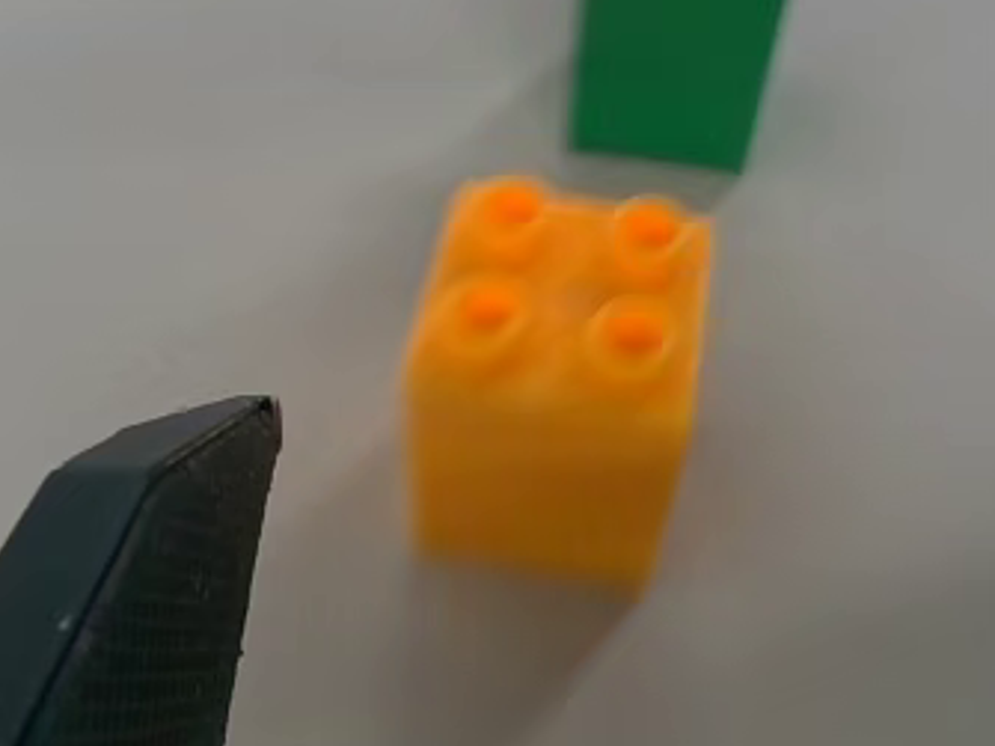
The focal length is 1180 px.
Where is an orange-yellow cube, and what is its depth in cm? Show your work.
Pixel: (556, 343)
Opposite edges: (407, 355), (694, 400)
Apparent size = √((694 - 407)² + (400 - 355)²) = 291 px
Physical size ≈ 3.2 cm
Distance = focal length · physical size / apparent size = 1180 · 3.2 / 291 = 13.0 cm
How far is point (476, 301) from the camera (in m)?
0.13
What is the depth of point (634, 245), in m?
0.14
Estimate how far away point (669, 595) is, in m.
0.16
